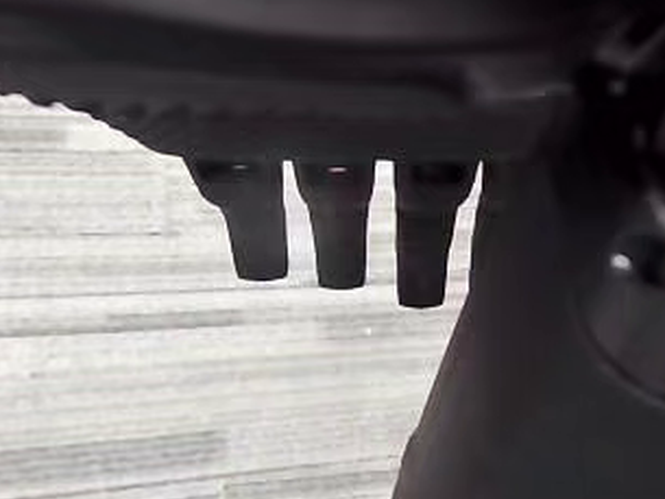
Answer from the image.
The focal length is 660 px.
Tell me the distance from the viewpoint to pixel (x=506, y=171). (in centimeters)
I'd say 6.7 centimeters.
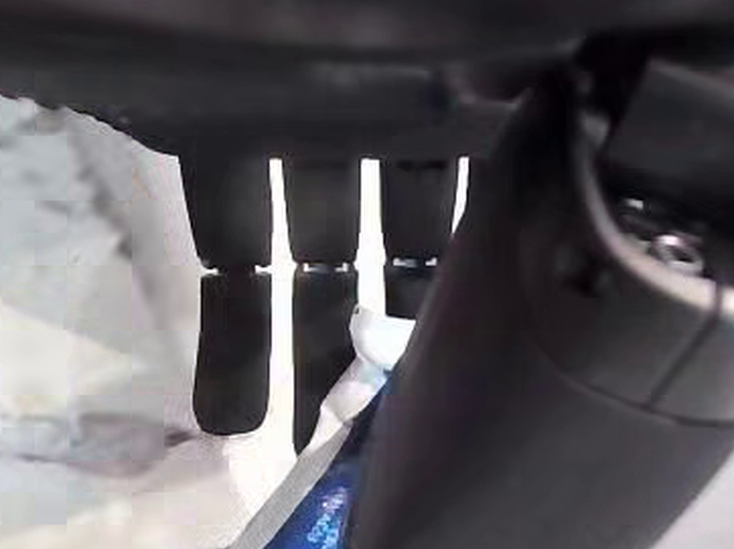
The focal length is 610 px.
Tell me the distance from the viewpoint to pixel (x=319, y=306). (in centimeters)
I'd say 14.9 centimeters.
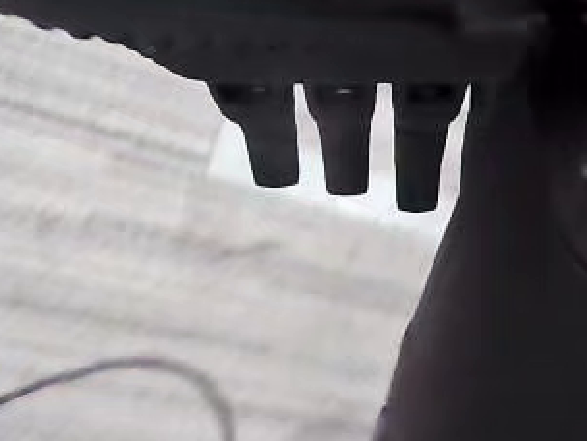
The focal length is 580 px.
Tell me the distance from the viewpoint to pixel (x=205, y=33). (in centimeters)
I'd say 6.8 centimeters.
